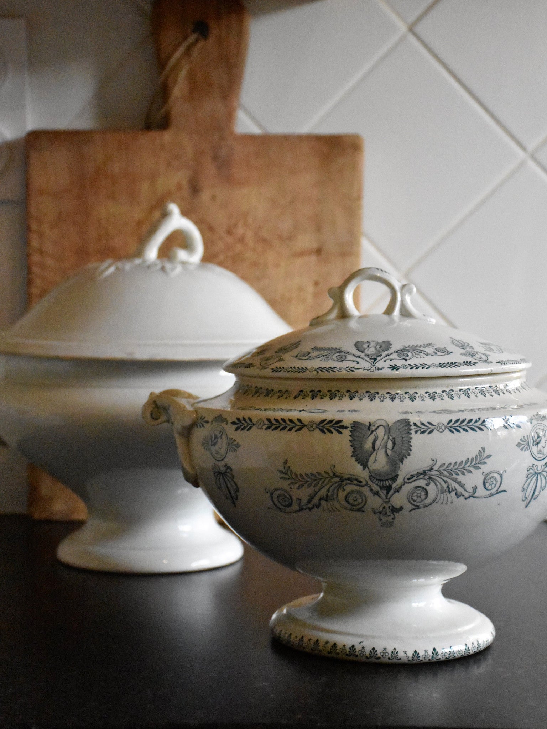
1. Need the camera-distance difference: the hanging loop cord at pixel (181, 71) minus the lid finial at pixel (381, 278). (in mm) Answer in a sentence.
Seen from the camera, the hanging loop cord at pixel (181, 71) lies further off than the lid finial at pixel (381, 278) by about 392 mm.
2. What's the camera-distance offset of the surface at (254, 607) beyond the domed lid at pixel (375, 342) in mm? Answer in a sentence.
Along the optical axis, the surface at (254, 607) is offset behind the domed lid at pixel (375, 342) by 148 mm.
3. Estimate how far from the lens the pedestal foot at pixel (386, 617) is. (in mm) Answer in a sentence.
From the viewpoint of this photo, the pedestal foot at pixel (386, 617) is 891 mm away.
4. The surface at (370, 609) is how far from the camera in mm? Answer in a sentence.
Measured from the camera, the surface at (370, 609) is 894 mm away.
